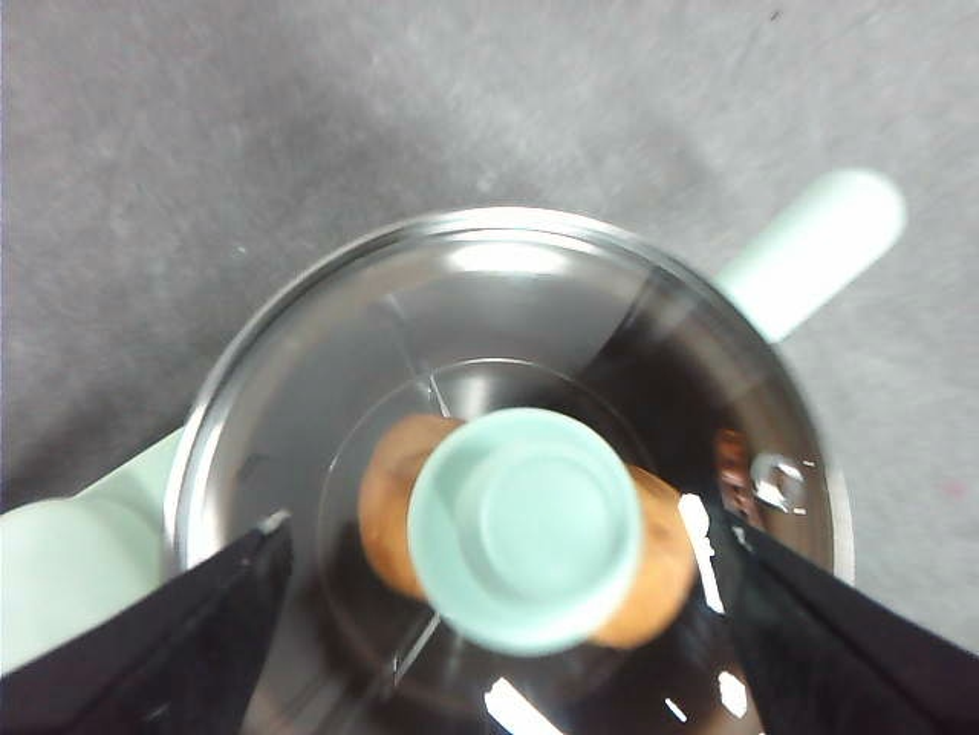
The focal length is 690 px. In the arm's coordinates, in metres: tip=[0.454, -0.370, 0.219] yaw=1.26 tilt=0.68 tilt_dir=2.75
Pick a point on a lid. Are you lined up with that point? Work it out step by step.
Lid: at (461, 314)
Spot straight below the gripper: (503, 538)
Offset right in the image ~ -0.008 m
Offset up in the image ~ 0.068 m
Image right, in the arm's axes = (cos(yaw), sin(yaw)) = (cos(1.26), sin(1.26)) = (0.306, 0.952)
Image up, in the arm's axes = (-sin(yaw), cos(yaw)) = (-0.952, 0.306)
Move = offset right * image right + offset up * image up = -0.008 * (0.306, 0.952) + 0.068 * (-0.952, 0.306) = (-0.067, 0.013) m
New position = tip + move = (0.454, -0.370) + (-0.067, 0.013) = (0.387, -0.357) m
Length of the move = sqrt((-0.067)**2 + 0.013**2) = 0.068 m
Lined up (within 0.02 m)? 0.068 >= 0.02, so no
